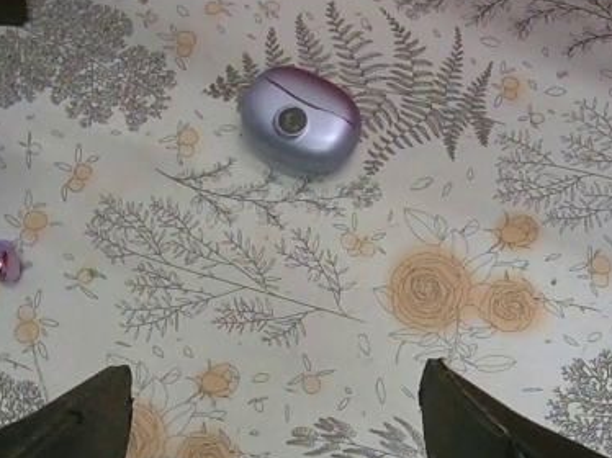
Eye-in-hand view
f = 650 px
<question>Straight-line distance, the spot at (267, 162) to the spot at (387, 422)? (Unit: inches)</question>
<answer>About 5.9in apart.</answer>
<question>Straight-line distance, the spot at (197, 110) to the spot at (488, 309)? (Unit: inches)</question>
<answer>About 7.5in apart.</answer>
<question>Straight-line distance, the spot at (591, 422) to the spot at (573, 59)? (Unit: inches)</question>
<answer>About 7.7in apart.</answer>
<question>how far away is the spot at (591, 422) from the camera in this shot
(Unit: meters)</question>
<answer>Close to 0.311m.</answer>
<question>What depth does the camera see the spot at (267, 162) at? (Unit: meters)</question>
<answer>It's roughly 0.353m from the lens.</answer>
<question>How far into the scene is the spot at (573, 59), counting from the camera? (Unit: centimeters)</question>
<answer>About 36.7cm.</answer>
